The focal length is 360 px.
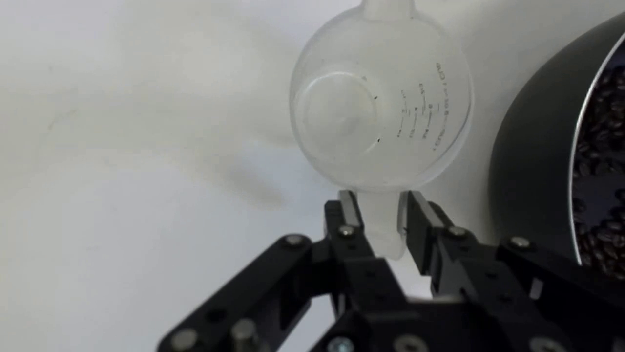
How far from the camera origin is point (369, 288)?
0.304 feet

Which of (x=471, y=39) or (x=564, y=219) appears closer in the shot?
(x=564, y=219)

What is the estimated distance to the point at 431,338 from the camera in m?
0.075

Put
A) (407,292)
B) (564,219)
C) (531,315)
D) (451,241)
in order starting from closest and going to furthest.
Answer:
(531,315) → (451,241) → (564,219) → (407,292)

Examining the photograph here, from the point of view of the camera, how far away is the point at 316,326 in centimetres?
27.9

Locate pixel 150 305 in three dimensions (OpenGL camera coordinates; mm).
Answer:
(-128, -101, -282)

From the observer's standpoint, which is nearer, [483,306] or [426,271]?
[483,306]

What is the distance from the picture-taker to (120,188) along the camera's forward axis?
0.286m

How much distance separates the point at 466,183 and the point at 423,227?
15.6 cm

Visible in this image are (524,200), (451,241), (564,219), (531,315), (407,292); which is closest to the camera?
(531,315)

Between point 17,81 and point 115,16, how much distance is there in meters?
0.095

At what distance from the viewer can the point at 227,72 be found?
290 millimetres

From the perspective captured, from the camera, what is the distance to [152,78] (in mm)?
290

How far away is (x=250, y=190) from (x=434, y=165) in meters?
0.155

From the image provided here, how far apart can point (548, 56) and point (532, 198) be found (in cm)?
14.9

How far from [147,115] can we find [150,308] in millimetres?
153

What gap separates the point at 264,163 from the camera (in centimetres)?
28.6

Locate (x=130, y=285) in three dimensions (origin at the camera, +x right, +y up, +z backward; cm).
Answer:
(-14.4, -8.6, -28.3)

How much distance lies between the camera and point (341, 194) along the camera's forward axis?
165 millimetres

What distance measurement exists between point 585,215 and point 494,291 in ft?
0.827

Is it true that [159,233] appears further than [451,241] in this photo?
Yes

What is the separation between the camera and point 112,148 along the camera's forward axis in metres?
0.288

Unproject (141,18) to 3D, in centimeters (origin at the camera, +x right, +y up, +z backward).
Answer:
(-14.0, 12.9, -29.3)
